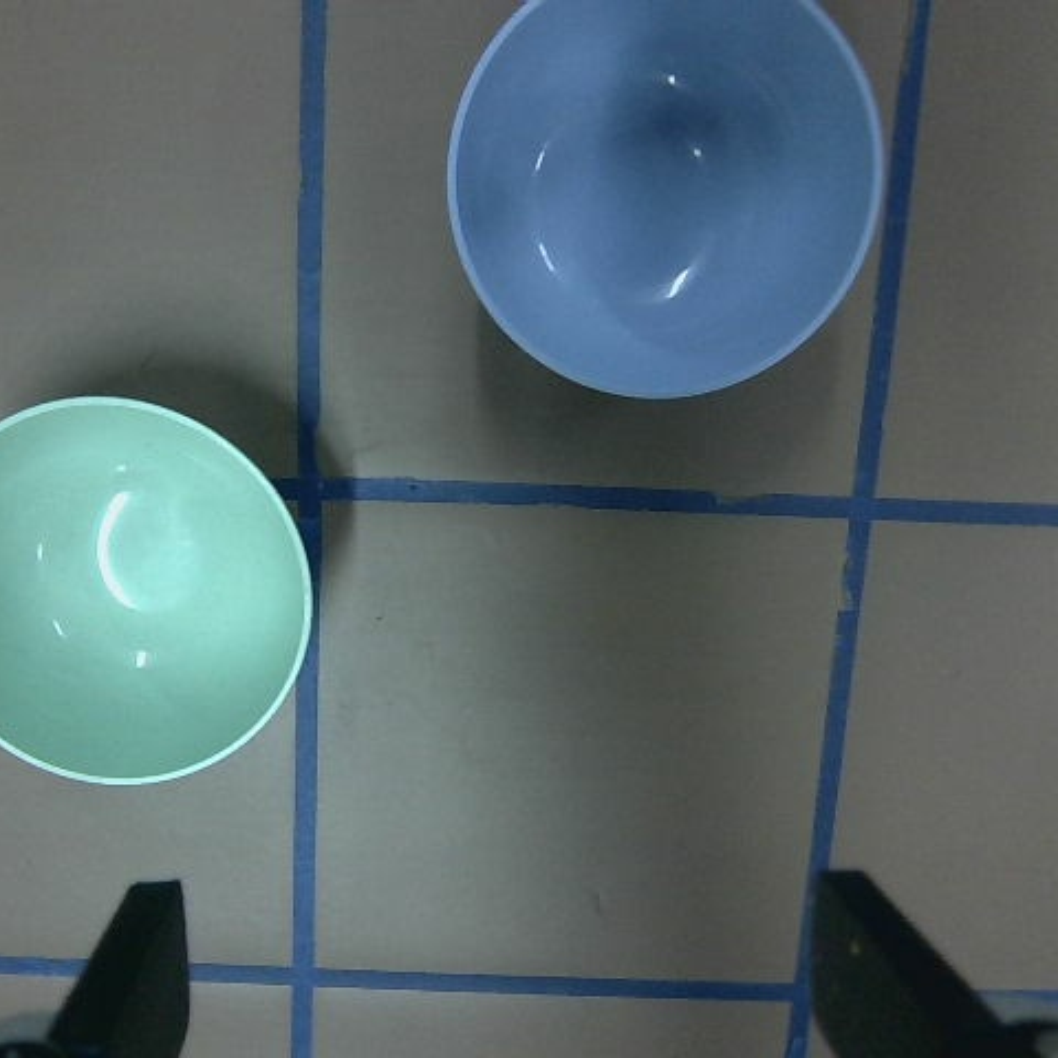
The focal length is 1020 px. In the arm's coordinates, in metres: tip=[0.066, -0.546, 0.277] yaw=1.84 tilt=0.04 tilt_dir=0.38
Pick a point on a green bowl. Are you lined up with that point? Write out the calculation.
Green bowl: at (113, 589)
Where the gripper would land: (441, 560)
Offset right in the image ≈ -0.143 m
Offset up in the image ≈ -0.008 m
Image right, in the arm's axes = (cos(yaw), sin(yaw)) = (cos(1.84), sin(1.84)) = (-0.266, 0.964)
Image up, in the arm's axes = (-sin(yaw), cos(yaw)) = (-0.964, -0.266)
Move = offset right × image right + offset up × image up = -0.143 × (-0.266, 0.964) + (-0.008) × (-0.964, -0.266) = (0.046, -0.136) m
New position = tip + move = (0.066, -0.546) + (0.046, -0.136) = (0.112, -0.682) m
Length of the move = √(0.046² + (-0.136)²) = 0.144 m
Lined up (within 0.02 m)? 0.144 ≥ 0.02, so no
